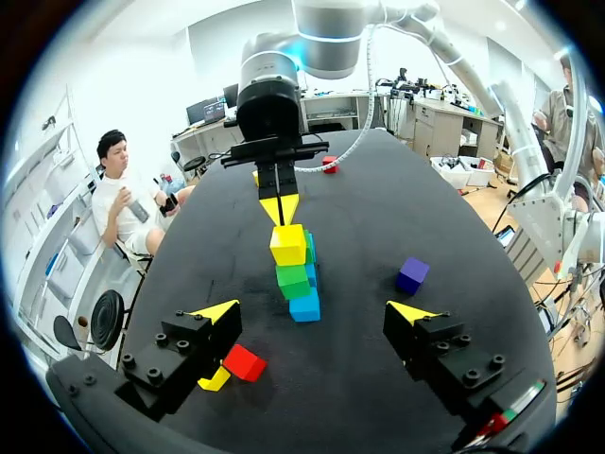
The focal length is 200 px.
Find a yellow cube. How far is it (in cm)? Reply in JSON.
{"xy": [288, 245], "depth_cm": 18.7}
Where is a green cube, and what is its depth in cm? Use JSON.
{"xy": [293, 279], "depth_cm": 19.4}
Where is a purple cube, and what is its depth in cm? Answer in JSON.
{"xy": [412, 273], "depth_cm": 21.2}
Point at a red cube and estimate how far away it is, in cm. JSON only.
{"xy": [242, 363], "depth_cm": 16.1}
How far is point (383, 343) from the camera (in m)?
0.186
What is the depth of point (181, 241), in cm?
35.6
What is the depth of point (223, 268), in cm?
29.5
